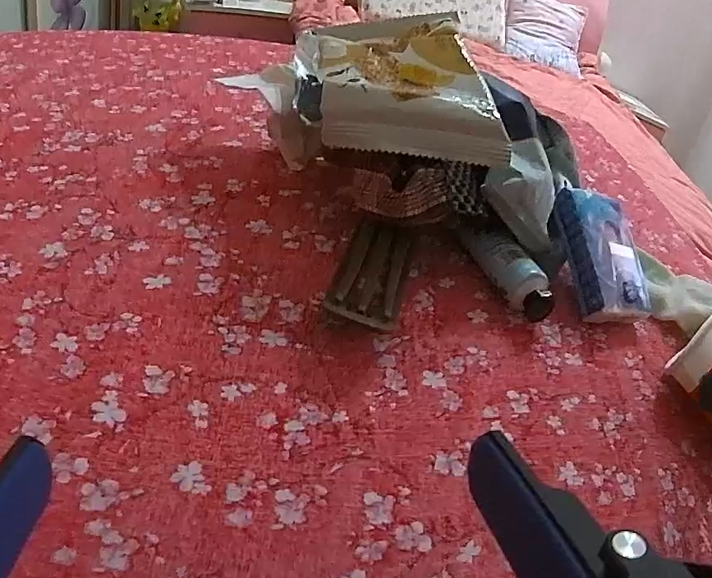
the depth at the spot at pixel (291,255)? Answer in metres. around 0.227 metres
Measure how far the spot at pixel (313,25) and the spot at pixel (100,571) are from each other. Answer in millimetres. around 1709 millimetres
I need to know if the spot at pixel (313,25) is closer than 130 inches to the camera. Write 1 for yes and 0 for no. 1
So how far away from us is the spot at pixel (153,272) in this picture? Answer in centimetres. around 19.8 centimetres
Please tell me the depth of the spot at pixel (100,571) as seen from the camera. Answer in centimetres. around 10.7 centimetres
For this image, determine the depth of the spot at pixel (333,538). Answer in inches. around 5.4 inches
